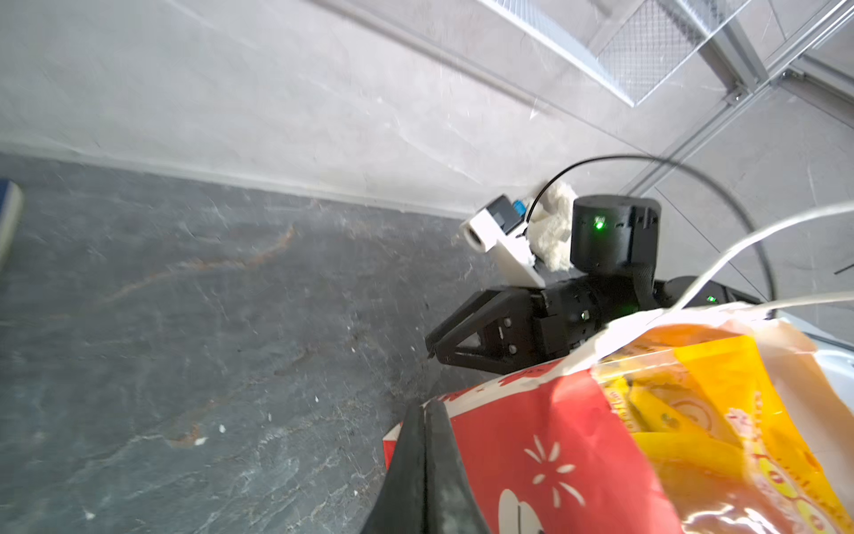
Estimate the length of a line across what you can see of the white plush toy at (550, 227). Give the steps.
Real size ≈ 16.3 cm
Edges: (548, 269), (554, 183)
Size in pixels = √((554 - 548)² + (269 - 183)²) = 86 px
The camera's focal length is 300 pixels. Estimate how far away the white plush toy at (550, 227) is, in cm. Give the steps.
Distance = focal length · real size / size in pixels = 300 · 16.3 / 86 = 56.9 cm
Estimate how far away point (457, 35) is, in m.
0.364
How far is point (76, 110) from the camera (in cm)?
30.0
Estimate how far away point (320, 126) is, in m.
0.393
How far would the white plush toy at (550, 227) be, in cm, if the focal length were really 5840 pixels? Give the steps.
Distance = focal length · real size / size in pixels = 5840 · 16.3 / 86 = 1106.9 cm
